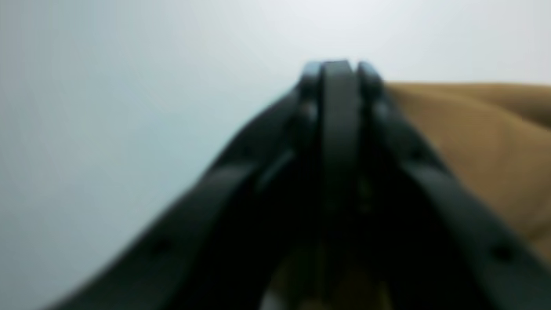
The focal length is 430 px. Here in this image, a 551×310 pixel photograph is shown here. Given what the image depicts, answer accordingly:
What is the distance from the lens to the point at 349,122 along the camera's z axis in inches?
4.08

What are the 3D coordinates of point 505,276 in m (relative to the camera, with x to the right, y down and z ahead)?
(0.032, 0.017, 0.058)

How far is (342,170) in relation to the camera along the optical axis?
10.4 cm

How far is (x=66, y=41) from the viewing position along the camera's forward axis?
103mm

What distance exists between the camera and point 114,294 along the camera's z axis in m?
0.060

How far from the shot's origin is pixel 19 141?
0.102 metres

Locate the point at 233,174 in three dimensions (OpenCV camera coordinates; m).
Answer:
(-0.007, 0.003, 0.081)

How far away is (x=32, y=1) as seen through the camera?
10.2cm

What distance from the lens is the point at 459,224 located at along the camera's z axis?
67 millimetres

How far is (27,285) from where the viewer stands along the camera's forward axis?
103 mm

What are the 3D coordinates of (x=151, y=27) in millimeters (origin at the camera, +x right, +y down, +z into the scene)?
(-29, -31, 104)

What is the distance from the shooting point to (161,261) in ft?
0.211
